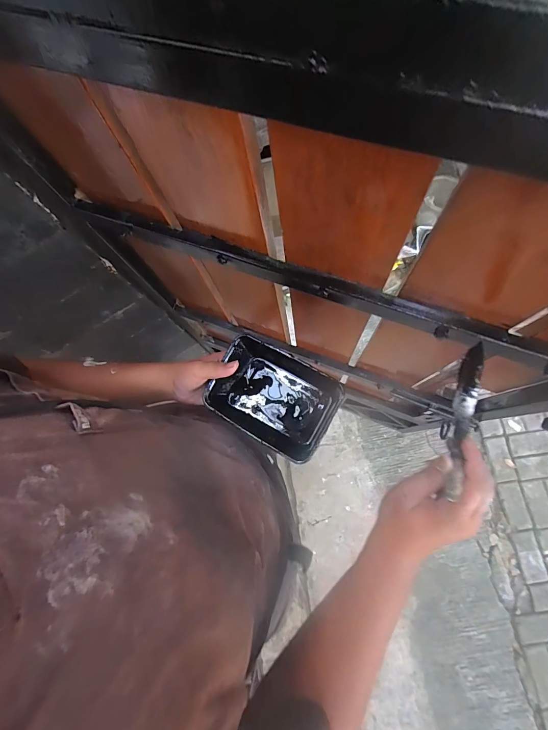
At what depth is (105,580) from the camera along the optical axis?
0.174 m

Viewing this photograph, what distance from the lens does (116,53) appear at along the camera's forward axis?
230 millimetres

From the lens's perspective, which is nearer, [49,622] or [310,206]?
[49,622]

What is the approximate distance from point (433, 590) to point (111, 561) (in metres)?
1.713

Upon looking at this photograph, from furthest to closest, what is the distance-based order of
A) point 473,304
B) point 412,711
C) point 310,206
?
point 412,711 → point 473,304 → point 310,206

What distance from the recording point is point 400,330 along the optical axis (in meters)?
0.701

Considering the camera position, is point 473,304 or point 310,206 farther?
point 473,304

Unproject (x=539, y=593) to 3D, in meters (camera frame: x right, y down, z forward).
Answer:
(1.180, 1.014, 1.439)

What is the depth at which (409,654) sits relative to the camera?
1335 mm

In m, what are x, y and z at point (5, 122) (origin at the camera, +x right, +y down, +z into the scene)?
(-0.332, -0.300, 0.400)

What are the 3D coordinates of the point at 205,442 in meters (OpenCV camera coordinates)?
(-0.079, 0.089, 0.373)

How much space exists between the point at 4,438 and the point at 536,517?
202.0 centimetres

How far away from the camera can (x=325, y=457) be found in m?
1.513

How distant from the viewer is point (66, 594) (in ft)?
0.525

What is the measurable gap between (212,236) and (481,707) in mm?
2030

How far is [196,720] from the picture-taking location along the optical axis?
170mm

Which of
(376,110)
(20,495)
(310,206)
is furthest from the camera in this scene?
(310,206)

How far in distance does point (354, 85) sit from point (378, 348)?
24.02 inches

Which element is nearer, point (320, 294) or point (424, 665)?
point (320, 294)

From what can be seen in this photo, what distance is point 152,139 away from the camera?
0.353 meters

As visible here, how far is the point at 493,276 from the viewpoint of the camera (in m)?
0.338

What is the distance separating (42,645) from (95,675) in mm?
28
